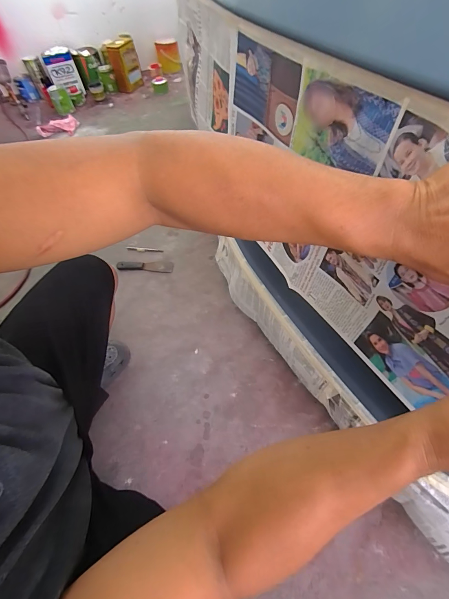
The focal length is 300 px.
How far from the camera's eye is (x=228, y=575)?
243 mm

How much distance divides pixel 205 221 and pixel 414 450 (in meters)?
0.237

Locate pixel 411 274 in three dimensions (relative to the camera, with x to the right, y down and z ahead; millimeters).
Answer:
(191, -25, 304)

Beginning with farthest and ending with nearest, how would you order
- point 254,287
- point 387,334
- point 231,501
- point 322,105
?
point 254,287
point 387,334
point 322,105
point 231,501

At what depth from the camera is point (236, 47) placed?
0.433m

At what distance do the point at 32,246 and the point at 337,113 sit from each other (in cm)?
31.8

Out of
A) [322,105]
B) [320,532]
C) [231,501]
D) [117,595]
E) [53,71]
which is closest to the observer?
[117,595]

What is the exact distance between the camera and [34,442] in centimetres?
27.3

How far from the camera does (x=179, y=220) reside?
0.260 metres

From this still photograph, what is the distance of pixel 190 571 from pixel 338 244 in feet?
0.918

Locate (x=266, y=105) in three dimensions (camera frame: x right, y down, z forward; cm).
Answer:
(5.9, -27.2, 41.7)

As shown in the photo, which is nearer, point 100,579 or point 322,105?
point 100,579

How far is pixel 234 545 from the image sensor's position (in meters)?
0.247

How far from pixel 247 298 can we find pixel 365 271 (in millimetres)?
442

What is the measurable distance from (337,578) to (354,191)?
711 millimetres

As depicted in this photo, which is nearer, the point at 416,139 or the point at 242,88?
the point at 416,139

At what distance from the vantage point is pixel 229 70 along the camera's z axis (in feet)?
1.564

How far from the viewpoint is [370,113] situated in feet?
0.939

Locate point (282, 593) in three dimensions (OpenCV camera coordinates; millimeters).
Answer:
(108, 553, 558)

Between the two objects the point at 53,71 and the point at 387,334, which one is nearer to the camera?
the point at 387,334

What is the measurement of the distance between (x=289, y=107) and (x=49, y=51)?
2225 mm

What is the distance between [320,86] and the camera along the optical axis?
0.320 metres

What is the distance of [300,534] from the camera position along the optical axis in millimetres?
238
